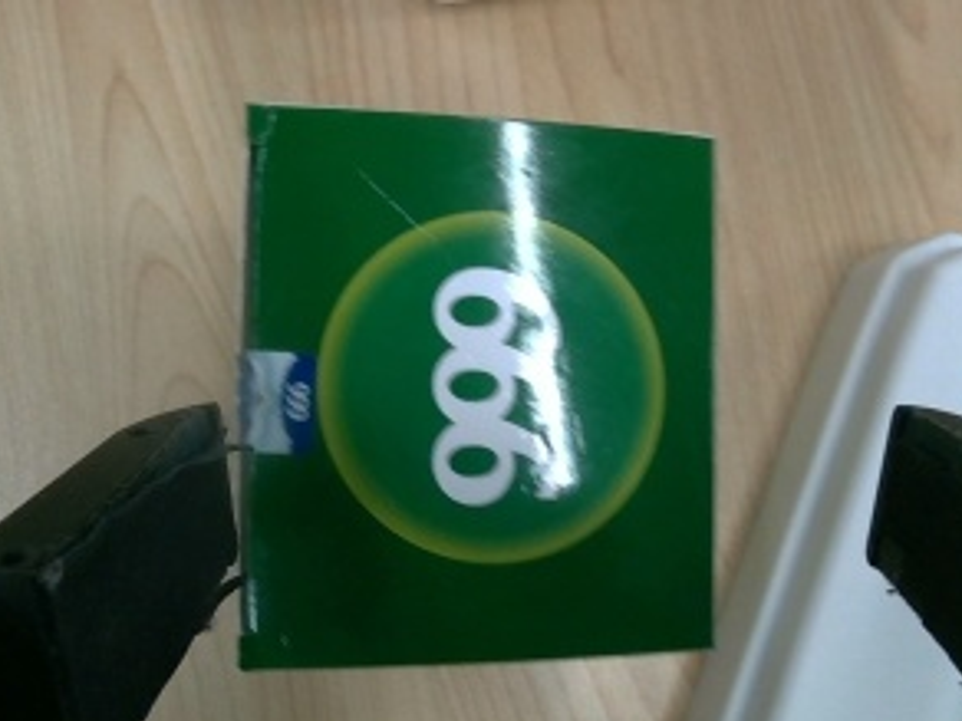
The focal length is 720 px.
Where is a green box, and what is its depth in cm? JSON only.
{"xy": [476, 337], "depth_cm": 10.9}
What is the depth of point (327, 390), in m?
0.106
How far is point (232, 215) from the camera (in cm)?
17.8
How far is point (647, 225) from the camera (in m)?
0.114
